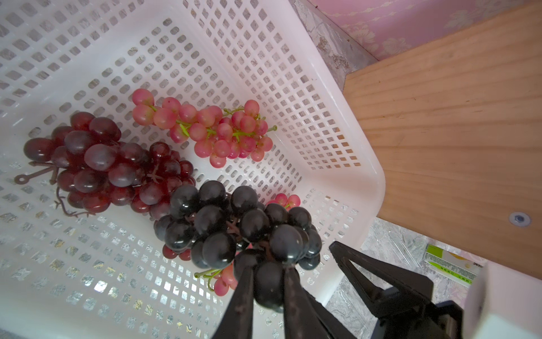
what depth is pixel (351, 21) at
12.3 inches
Tell me the distance from the viewpoint to pixel (452, 181).
7.1 inches
Pixel (107, 89) — depth?
7.5 inches
Please report the distance between the lens and pixel (335, 145).
9.0 inches
Which one is deeper in the image, pixel (266, 293) or the white basket at (372, 164)?
the white basket at (372, 164)
What's the range from the camera to pixel (118, 199)?
6.2 inches
How much is the distance from the white basket at (372, 164) to pixel (118, 199)?
10.0 inches
